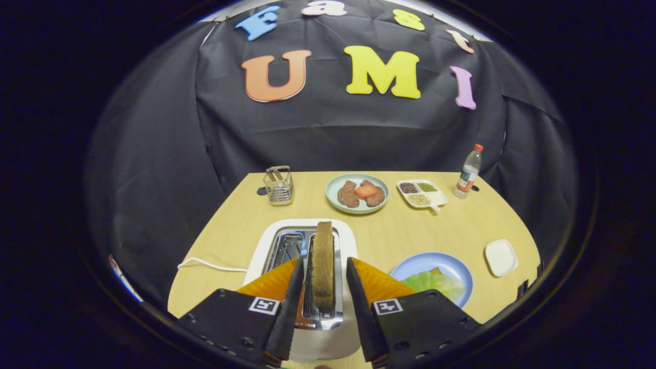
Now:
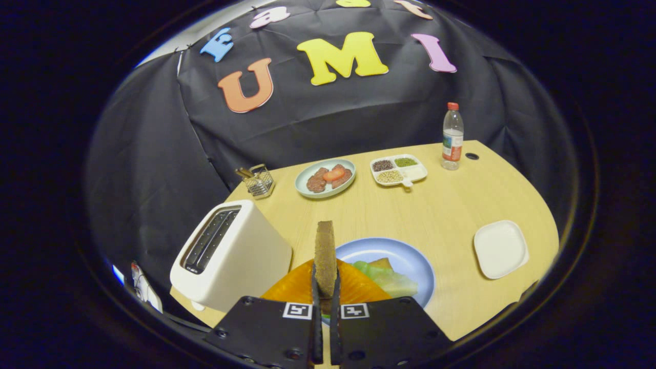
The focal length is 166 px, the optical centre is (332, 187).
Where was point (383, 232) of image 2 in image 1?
[424, 249]
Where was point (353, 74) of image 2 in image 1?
[388, 91]
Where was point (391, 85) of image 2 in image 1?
[418, 111]
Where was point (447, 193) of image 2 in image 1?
[461, 217]
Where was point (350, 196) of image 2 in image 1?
[386, 214]
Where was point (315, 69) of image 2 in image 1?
[355, 77]
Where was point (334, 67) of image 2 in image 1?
[374, 80]
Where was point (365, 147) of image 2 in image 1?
[378, 165]
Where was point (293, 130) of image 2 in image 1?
[313, 134]
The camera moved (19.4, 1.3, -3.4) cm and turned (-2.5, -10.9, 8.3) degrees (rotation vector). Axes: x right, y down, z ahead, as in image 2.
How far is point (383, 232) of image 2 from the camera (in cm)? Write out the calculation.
Match in image 1: (424, 249)
Lens distortion: too large to triangulate
Depth ≈ 31.2 cm
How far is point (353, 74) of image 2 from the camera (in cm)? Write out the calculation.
Match in image 1: (388, 91)
Lens distortion: too large to triangulate
Depth ≈ 54.9 cm
